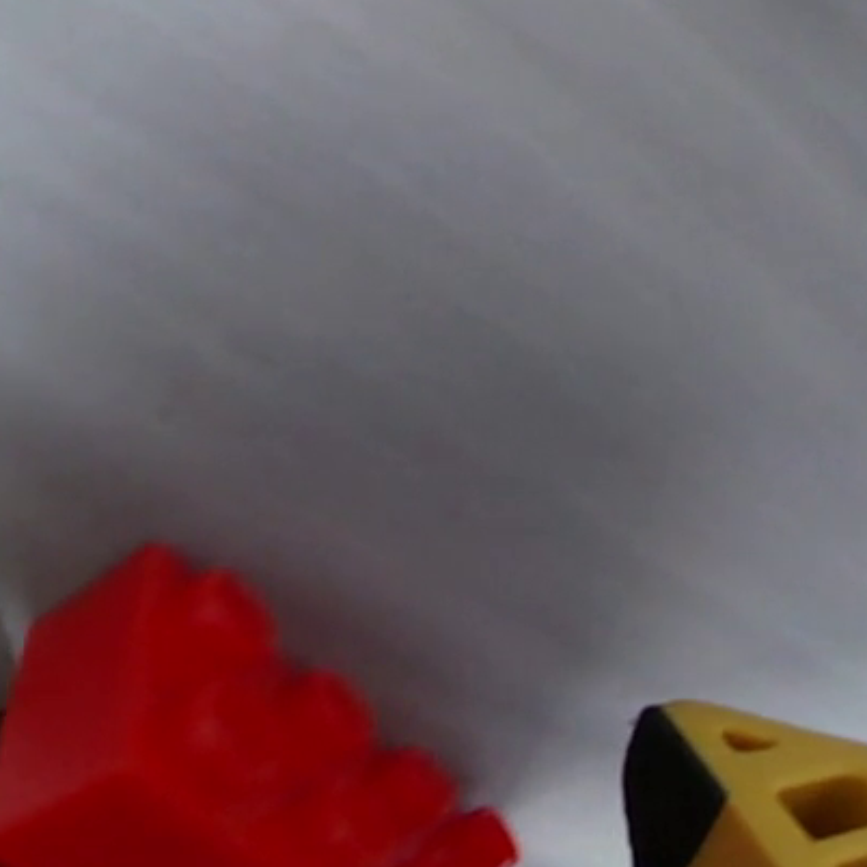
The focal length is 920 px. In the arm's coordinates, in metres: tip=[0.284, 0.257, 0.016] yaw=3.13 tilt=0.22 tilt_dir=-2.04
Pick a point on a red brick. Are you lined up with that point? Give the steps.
Red brick: at (201, 725)
Spot straight below the gripper: (370, 762)
Error right in the image ≈ -0.014 m
Error up in the image ≈ 0.026 m
Image right, in the arm's axes = (cos(yaw), sin(yaw)) = (cos(3.13), sin(3.13)) = (-1.000, 0.012)
Image up, in the arm's axes = (-sin(yaw), cos(yaw)) = (-0.012, -1.000)
Move = error right · image right + error up · image up = -0.014 · (-1.000, 0.012) + 0.026 · (-0.012, -1.000) = (0.014, -0.026) m
Goal = tip + move = (0.284, 0.257) + (0.014, -0.026) = (0.298, 0.231) m
Distance to move = √(0.014² + (-0.026)²) = 0.030 m
Lined up (within 0.02 m)? 0.030 ≥ 0.02, so no
